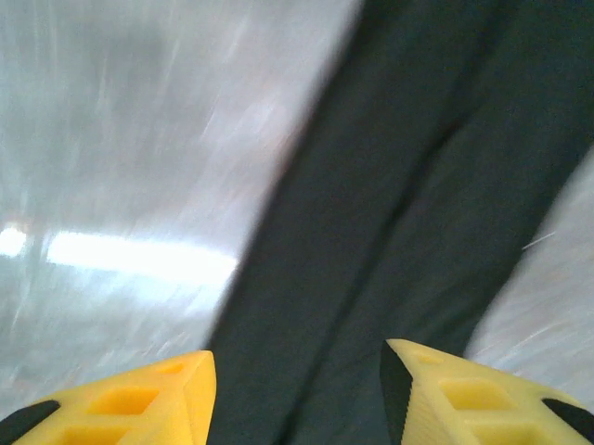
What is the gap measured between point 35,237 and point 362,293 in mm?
193

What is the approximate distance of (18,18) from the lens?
13.1cm

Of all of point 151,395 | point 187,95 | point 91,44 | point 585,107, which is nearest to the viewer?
point 151,395

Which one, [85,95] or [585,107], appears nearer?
[85,95]

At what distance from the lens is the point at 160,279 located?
0.630 ft

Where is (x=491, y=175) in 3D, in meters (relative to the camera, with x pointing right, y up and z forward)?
(0.142, 0.034, 0.258)

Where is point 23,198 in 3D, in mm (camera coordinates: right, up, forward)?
(-114, 10, 154)

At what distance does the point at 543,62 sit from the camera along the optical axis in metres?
0.234

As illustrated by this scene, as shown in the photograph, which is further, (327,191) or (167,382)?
(327,191)

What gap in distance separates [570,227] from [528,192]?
0.083m

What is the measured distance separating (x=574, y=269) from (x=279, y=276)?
0.315 meters

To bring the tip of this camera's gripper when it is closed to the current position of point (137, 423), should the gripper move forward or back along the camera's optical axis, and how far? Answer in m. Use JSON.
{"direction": "back", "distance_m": 0.035}

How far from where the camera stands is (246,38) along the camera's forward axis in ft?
0.533

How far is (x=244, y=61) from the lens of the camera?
0.166 m

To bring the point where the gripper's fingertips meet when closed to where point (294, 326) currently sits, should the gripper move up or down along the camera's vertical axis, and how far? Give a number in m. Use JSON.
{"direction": "down", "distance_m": 0.034}

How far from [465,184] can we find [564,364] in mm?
344

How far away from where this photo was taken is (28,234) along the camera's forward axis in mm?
159

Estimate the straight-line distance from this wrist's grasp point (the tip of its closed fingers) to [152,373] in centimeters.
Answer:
3.5

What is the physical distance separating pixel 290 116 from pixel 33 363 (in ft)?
0.594

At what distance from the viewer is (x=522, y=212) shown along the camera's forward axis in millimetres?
289

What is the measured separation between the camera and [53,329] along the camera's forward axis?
181mm

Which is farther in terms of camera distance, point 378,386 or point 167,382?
point 378,386

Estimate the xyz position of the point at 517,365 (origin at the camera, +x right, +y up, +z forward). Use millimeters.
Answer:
(244, -154, 391)

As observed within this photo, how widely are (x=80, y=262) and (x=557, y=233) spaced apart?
367 millimetres

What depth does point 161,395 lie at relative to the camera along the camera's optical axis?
0.067 m

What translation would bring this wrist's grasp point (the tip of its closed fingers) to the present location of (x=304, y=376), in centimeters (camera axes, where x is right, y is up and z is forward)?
(0.8, -7.7, 17.1)

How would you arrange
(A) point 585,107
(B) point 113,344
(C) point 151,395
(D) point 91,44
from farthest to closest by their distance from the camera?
1. (A) point 585,107
2. (B) point 113,344
3. (D) point 91,44
4. (C) point 151,395
